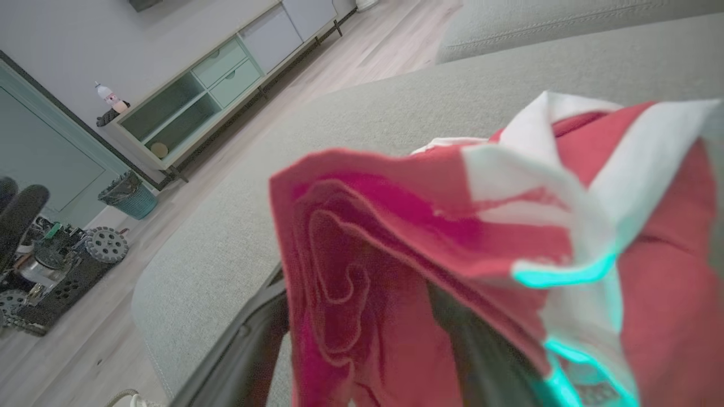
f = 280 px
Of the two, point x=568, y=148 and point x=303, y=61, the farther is point x=303, y=61.
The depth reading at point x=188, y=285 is 11.8 inches.
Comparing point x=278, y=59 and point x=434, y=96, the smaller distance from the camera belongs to point x=434, y=96.
